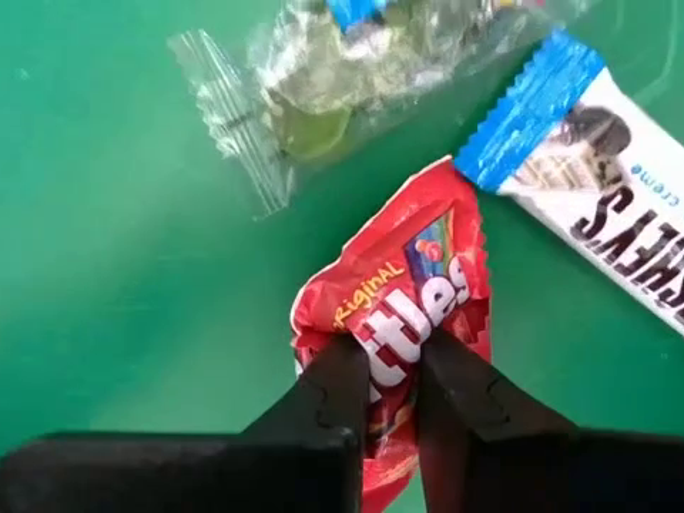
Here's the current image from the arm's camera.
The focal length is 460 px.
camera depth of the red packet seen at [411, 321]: 9.0 cm
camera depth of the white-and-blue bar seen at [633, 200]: 10.1 cm
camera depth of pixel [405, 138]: 10.2 cm
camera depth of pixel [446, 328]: 9.6 cm
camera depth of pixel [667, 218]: 10.2 cm
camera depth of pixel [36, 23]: 9.4 cm
